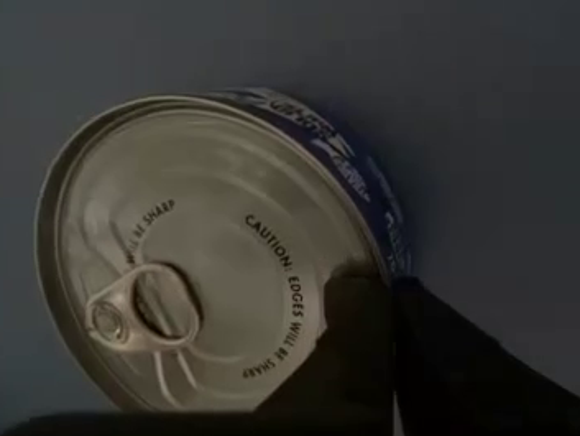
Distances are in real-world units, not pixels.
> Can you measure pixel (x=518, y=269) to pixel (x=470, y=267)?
Around 1.2 centimeters, point to point.
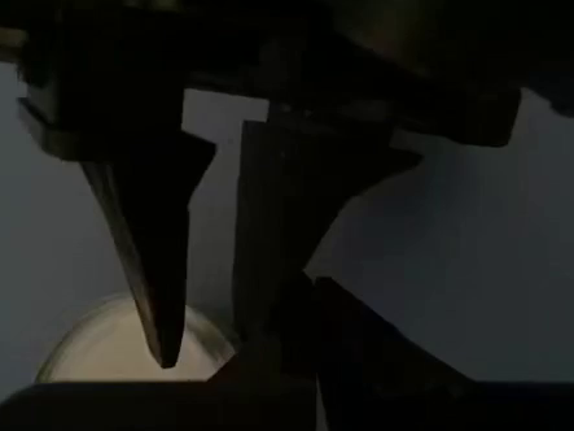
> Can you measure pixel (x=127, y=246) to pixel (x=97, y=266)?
Around 11.4 centimeters, point to point.
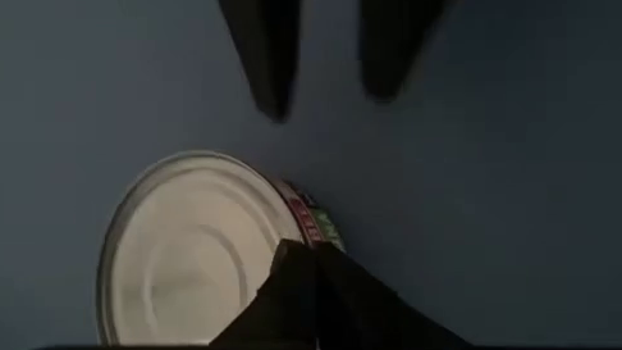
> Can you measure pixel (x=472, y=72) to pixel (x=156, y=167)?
Around 11.7 centimeters, point to point.
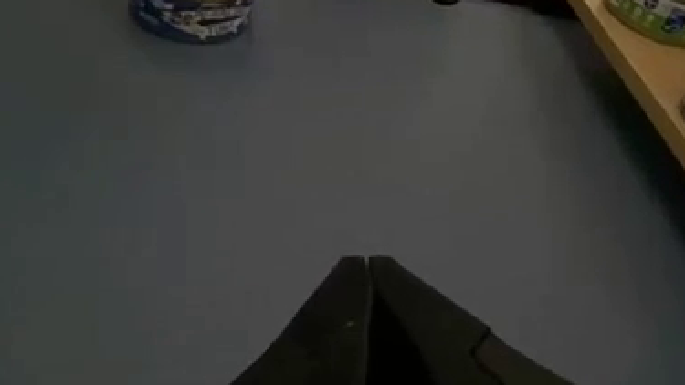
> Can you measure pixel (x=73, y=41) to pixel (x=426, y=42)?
Around 24.7 centimeters, point to point.
